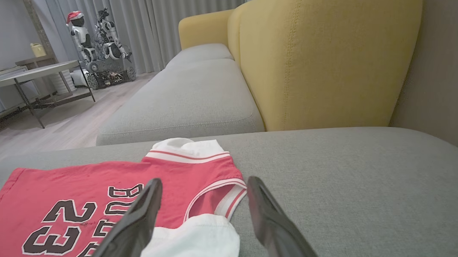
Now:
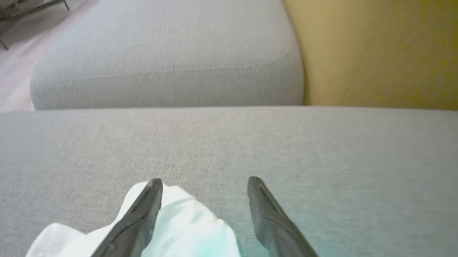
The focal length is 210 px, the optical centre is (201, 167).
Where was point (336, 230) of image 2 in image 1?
[261, 156]
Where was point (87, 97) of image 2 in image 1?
[136, 141]
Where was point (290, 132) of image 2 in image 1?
[247, 136]
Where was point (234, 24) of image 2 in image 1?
[221, 102]
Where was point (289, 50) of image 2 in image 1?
[252, 112]
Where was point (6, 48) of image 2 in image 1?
[43, 126]
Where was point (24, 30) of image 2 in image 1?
[58, 114]
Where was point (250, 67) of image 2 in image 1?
[231, 121]
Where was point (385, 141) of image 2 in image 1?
[286, 135]
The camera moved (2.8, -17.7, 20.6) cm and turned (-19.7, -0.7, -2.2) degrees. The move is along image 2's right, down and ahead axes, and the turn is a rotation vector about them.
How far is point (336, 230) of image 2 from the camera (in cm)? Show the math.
Same point in image 1: (261, 156)
Lens distortion: small
With the camera's turn undone = (261, 156) rotated by (19.7, 0.7, 2.2) degrees = (271, 82)
Shift in y = 82 − 230 = -148 px
Pixels from centre = 82 − 167 = -85 px
Depth = (focal length × move down − pixels from centre × move ahead) / shift = (210 × (-17.7) − (-85) × 20.6) / (-148) = (-3717 − (-1751)) / (-148) = -1966 / (-148) = 13.3 cm
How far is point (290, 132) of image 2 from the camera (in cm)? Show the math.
Same point in image 1: (247, 136)
Lens distortion: small
With the camera's turn undone = (247, 136) rotated by (19.7, 0.7, 2.2) degrees = (258, 57)
Shift in y = 57 − 132 = -75 px
Pixels from centre = 57 − 167 = -110 px
Depth = (focal length × move down − pixels from centre × move ahead) / shift = (210 × (-17.7) − (-110) × 20.6) / (-75) = (-3717 − (-2266)) / (-75) = -1451 / (-75) = 19.3 cm
